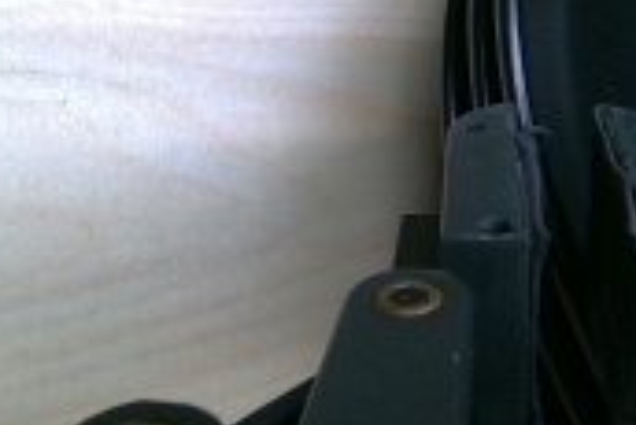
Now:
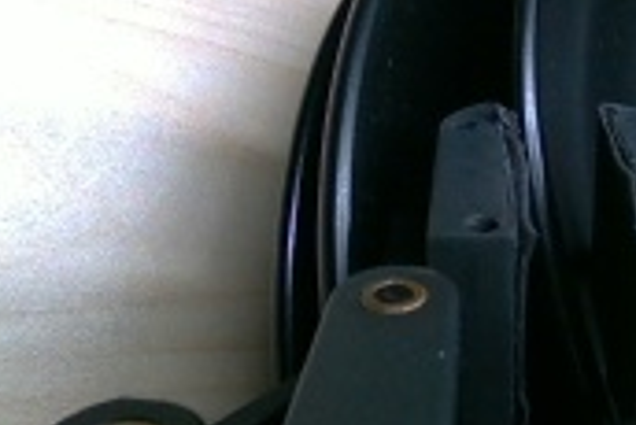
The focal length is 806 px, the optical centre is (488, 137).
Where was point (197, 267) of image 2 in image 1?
[387, 219]
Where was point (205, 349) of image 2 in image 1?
hidden
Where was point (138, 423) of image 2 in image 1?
on the gripper
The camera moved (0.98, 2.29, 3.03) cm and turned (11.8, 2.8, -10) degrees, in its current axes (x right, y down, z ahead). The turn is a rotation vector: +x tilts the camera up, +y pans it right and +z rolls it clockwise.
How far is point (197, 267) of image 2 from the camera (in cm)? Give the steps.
In image 1: (387, 219)
Lens distortion: small
Corrected for the turn = (387, 219) rotated by (-11.8, -2.8, 10) degrees = (313, 370)
Disparity in x = 313 - 197 = 116 px
Pixels from centre = 313 - 488 = -175 px
Depth = (focal length · move right - pixels from centre · move ahead) / disparity = (806 · 0.98 - (-175) · 3.03) / 116 = (789.88 - (-530.25)) / 116 = 1320.13 / 116 = 11.4 cm
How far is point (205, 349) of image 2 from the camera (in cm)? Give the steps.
In image 1: hidden, so can't triangulate
Depth by eye ≈ 10.9 cm
